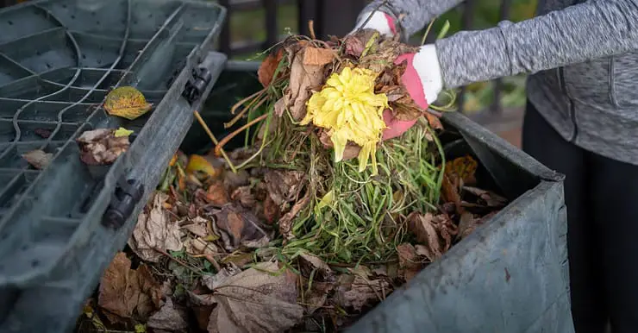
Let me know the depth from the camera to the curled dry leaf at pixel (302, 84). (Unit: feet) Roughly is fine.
5 feet
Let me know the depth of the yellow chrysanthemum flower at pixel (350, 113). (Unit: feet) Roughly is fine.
5 feet
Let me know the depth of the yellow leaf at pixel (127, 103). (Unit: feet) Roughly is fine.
5 feet
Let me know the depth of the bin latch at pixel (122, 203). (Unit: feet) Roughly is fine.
5 feet
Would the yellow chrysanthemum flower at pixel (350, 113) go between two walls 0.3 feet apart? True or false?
false
